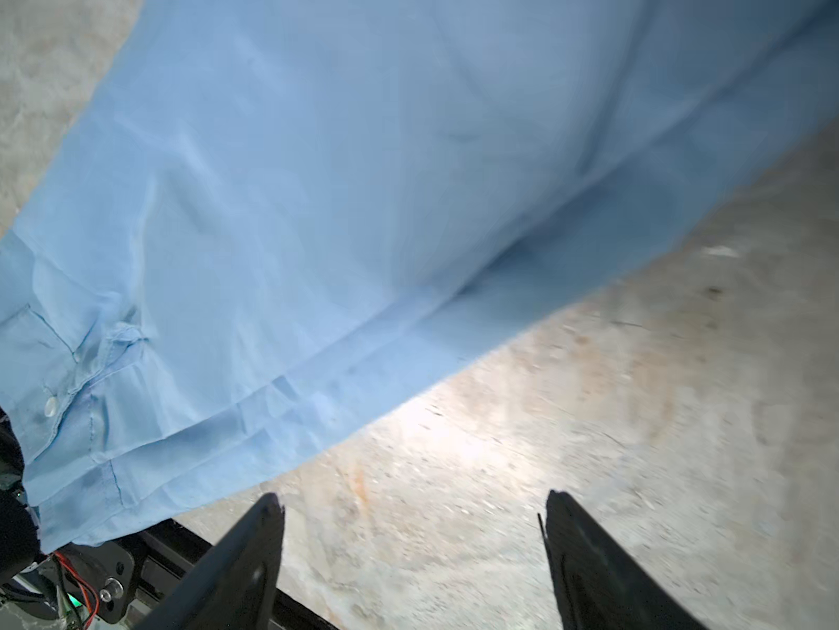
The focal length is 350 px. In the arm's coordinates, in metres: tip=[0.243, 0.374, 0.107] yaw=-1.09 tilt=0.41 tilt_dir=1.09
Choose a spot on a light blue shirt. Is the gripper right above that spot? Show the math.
Light blue shirt: pixel (337, 187)
Going straight down, the gripper lands at: (450, 385)
Error right in the picture ≈ -0.051 m
Error up in the picture ≈ 0.093 m
Picture right, in the arm's axes = (cos(yaw), sin(yaw)) = (cos(-1.09), sin(-1.09)) = (0.462, -0.887)
Picture up, in the arm's axes = (-sin(yaw), cos(yaw)) = (0.887, 0.462)
Move = error right × picture right + error up × picture up = -0.051 × (0.462, -0.887) + 0.093 × (0.887, 0.462) = (0.059, 0.088) m
Target = tip + move = (0.243, 0.374) + (0.059, 0.088) = (0.302, 0.462) m
Length of the move = √(0.059² + 0.088²) = 0.106 m
Lined up (within 0.02 m)? 0.106 ≥ 0.02, so no
